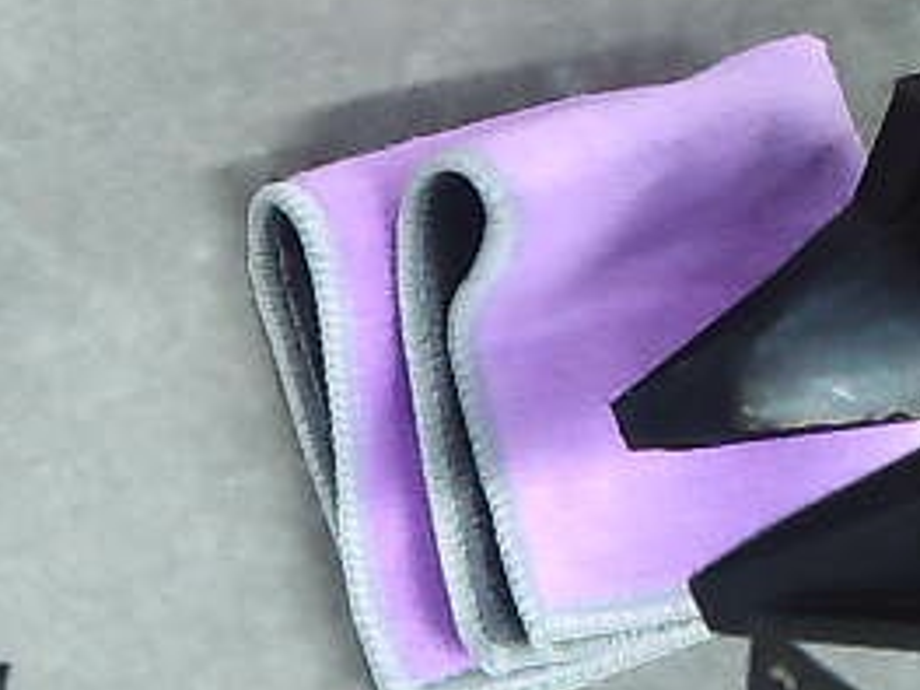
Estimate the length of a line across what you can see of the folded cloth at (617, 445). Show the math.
Physical size ≈ 11.5 cm
Edges: (527, 111), (672, 649)
Size in pixels = √((672 − 527)² + (649 − 111)²) = 557 px
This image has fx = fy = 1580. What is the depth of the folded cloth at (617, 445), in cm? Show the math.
Distance = focal length × physical size / size in pixels = 1580 × 11.5 / 557 = 32.6 cm
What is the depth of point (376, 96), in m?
0.334
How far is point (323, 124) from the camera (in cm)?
32.9
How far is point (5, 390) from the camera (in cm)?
29.8
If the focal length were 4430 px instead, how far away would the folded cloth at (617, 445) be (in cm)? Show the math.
Distance = focal length × physical size / size in pixels = 4430 × 11.5 / 557 = 91.5 cm
